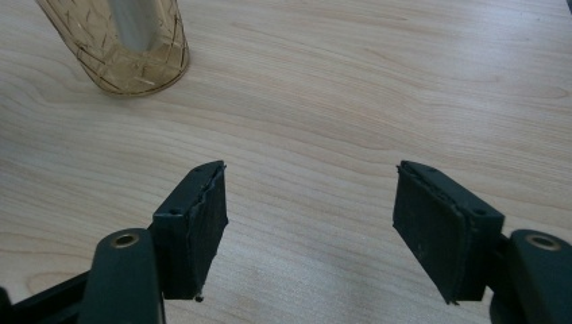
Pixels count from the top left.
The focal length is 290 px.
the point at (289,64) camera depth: 8.7 inches
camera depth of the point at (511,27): 9.7 inches
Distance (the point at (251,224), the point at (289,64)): 5.1 inches
